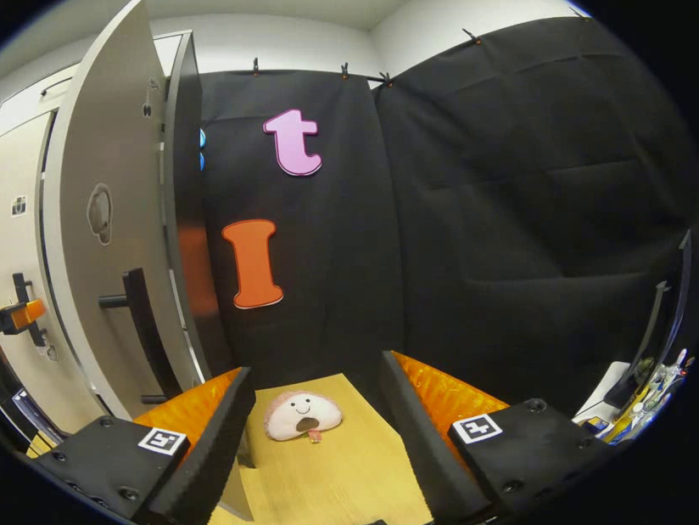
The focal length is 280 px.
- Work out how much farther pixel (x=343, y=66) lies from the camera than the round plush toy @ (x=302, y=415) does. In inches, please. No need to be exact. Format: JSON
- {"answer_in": 19}
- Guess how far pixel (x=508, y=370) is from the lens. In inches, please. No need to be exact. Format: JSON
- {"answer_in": 32}
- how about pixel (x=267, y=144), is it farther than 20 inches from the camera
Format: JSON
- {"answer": true}
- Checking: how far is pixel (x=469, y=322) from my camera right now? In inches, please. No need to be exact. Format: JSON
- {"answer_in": 38}
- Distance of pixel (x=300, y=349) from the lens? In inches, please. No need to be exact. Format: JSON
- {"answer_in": 38}
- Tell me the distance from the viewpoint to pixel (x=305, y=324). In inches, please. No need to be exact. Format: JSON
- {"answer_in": 38}
